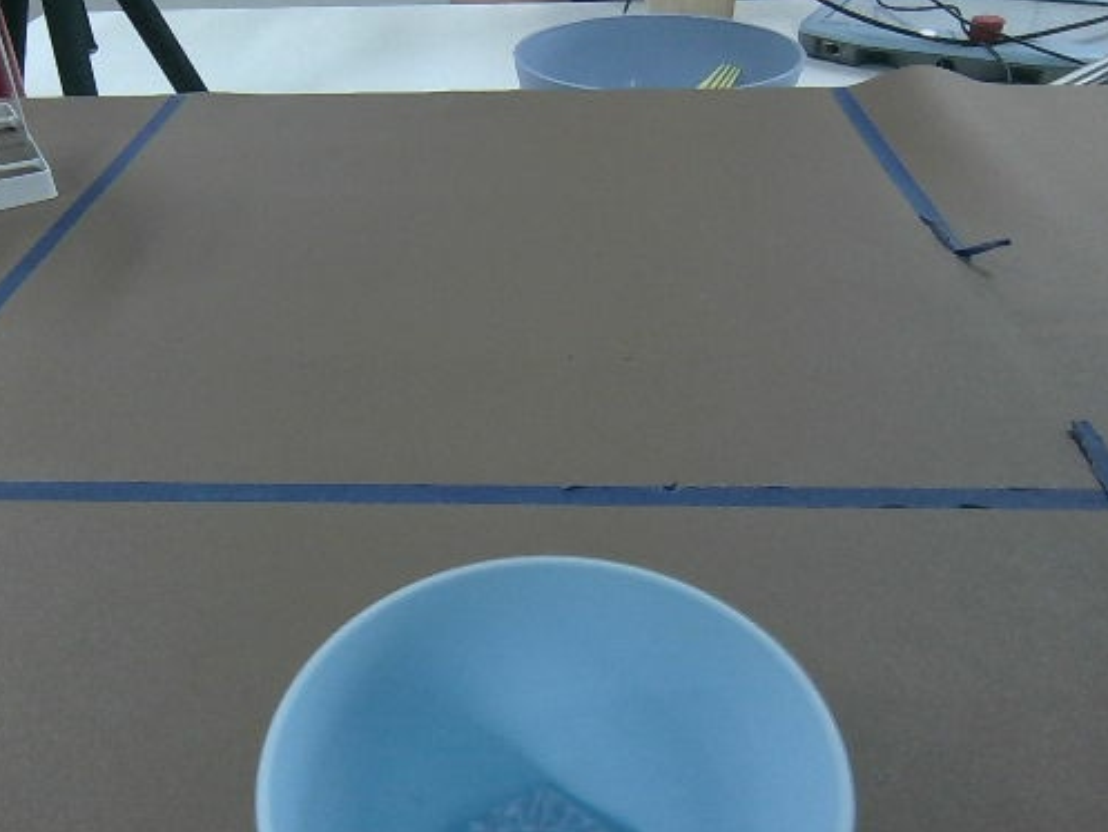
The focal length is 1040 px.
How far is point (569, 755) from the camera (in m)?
0.185
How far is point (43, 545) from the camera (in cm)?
30.8
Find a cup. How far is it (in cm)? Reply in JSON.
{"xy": [603, 681], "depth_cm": 17.4}
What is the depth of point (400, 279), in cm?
43.7
